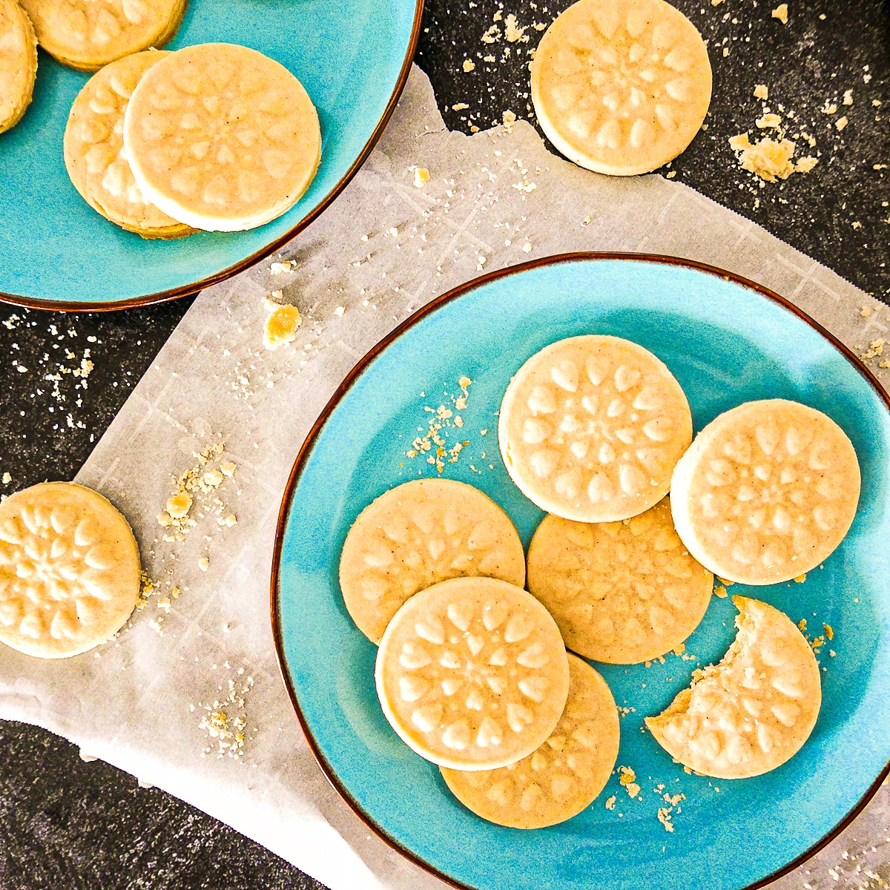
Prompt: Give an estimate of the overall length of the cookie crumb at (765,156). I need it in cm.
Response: close to 2.3 centimetres

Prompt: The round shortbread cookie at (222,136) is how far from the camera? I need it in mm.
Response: Close to 298 millimetres.

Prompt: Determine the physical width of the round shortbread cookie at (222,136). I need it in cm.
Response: About 6.0 centimetres, judging by the image.

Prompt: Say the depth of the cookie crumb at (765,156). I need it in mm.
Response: 320 millimetres, roughly.

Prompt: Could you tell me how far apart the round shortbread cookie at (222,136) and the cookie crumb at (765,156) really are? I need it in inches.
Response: 6.9 inches or so.

